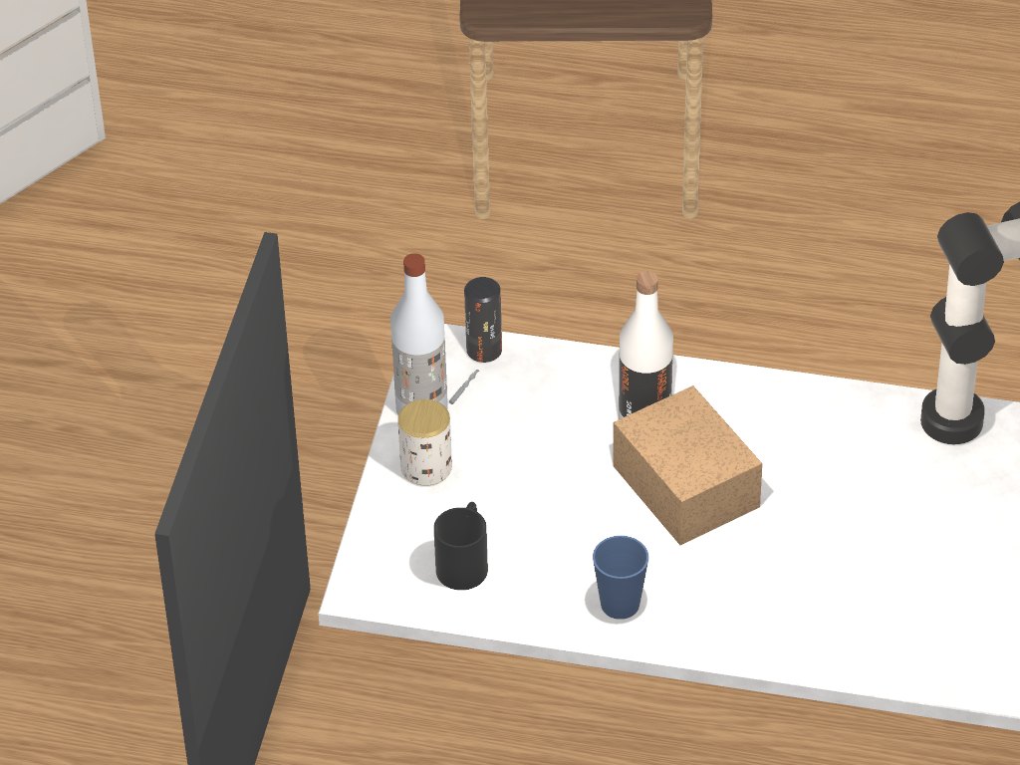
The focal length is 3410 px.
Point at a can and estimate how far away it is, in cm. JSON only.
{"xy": [424, 441], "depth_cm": 480.7}
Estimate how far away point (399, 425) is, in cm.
481.6
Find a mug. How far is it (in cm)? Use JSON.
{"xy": [461, 548], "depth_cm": 468.1}
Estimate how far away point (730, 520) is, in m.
4.822
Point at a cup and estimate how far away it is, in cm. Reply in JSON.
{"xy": [620, 575], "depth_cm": 472.1}
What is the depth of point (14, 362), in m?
6.019
